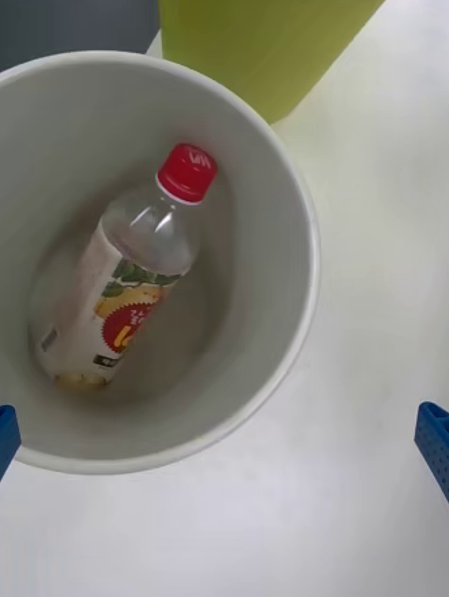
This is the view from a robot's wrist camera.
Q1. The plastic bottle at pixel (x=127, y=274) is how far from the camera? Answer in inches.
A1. about 13.5 inches

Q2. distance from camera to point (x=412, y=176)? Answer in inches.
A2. about 21.9 inches

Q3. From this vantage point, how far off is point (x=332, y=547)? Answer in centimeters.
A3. about 47.5 centimeters

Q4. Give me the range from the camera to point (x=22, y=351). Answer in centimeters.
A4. about 40.1 centimeters

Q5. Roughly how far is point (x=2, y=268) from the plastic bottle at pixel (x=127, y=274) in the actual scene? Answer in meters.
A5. about 0.099 meters

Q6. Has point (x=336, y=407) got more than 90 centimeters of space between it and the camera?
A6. no

